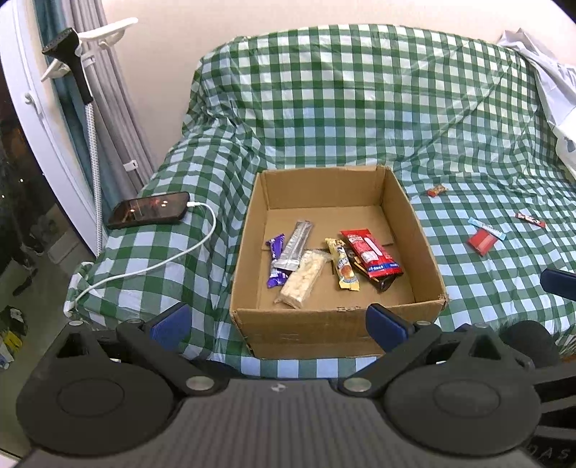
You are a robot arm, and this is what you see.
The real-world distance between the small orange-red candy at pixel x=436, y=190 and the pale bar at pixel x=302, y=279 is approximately 46.1 cm.
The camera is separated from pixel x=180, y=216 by 42.0 cm.
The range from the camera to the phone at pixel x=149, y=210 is 43.2 cm.
